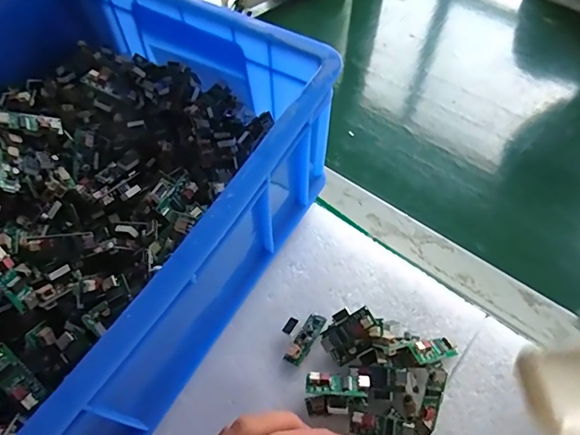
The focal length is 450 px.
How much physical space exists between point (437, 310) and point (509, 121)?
257mm

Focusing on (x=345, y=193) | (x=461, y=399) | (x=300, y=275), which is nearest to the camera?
(x=461, y=399)

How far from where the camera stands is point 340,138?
1.498 ft

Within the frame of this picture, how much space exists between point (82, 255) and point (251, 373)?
0.13 m

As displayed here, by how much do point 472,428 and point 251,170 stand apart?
0.696ft

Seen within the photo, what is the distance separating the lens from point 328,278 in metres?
0.34

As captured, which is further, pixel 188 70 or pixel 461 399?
pixel 188 70

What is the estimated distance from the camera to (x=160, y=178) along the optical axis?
0.986 feet

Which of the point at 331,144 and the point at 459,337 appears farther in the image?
the point at 331,144

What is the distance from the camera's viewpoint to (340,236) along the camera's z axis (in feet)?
1.17

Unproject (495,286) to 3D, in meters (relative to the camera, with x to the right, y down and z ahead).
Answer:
(0.168, 0.056, 0.369)

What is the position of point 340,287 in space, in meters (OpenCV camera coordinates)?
(0.037, 0.052, 0.333)

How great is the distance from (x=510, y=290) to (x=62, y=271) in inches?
13.09

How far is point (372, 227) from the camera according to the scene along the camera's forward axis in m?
0.40

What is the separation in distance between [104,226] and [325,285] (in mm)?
163

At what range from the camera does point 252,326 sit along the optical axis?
1.042ft

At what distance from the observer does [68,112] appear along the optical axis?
1.077ft

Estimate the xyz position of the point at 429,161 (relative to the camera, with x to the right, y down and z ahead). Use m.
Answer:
(0.139, -0.056, 0.449)

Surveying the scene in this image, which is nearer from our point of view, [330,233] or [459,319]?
[459,319]

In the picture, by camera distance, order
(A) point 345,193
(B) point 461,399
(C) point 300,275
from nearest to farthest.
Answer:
(B) point 461,399
(C) point 300,275
(A) point 345,193

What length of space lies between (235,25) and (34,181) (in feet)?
0.55

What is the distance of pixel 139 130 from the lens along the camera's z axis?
327 millimetres

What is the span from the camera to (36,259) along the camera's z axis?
0.27 metres
